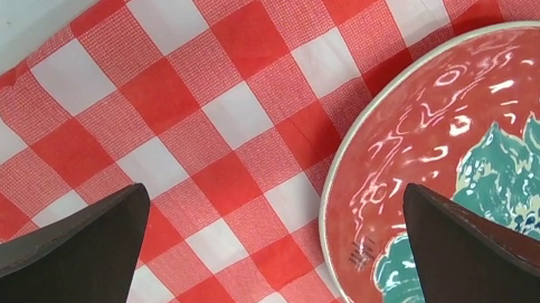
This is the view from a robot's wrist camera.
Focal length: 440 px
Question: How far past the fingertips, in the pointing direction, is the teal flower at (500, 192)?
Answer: around 7.2 cm

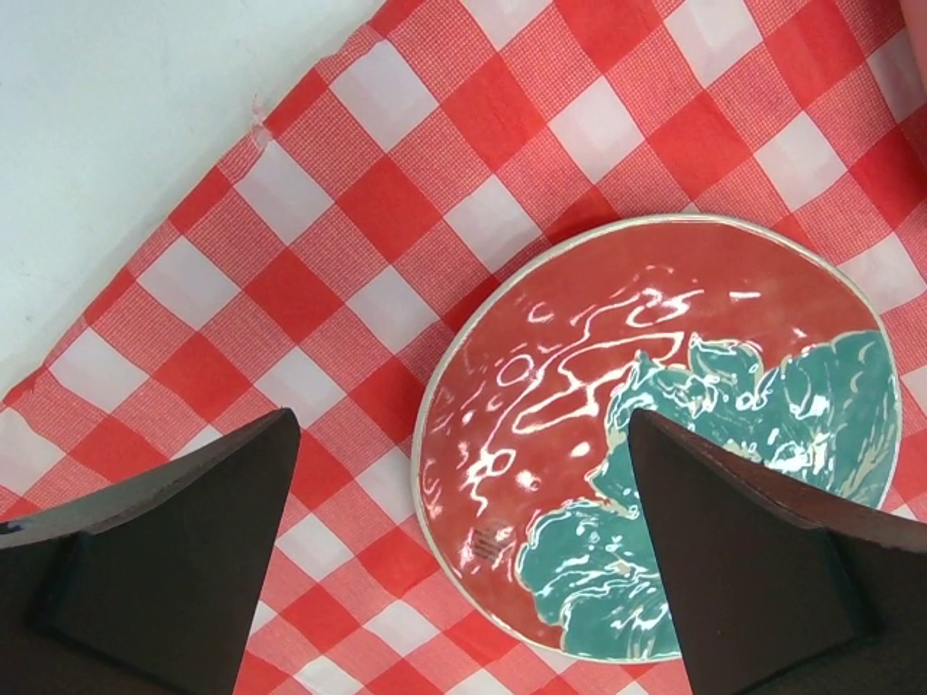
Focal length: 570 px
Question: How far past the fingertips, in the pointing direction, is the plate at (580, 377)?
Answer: around 7.1 cm

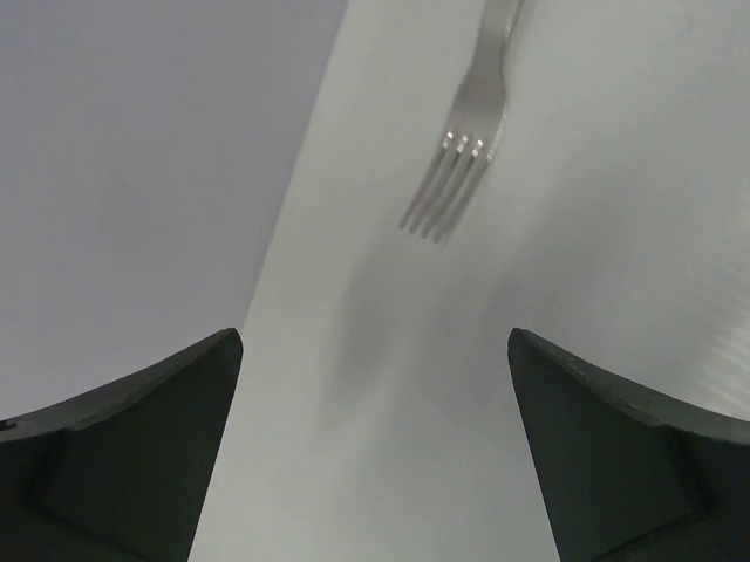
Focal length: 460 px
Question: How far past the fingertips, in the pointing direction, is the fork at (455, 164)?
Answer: around 8.4 cm

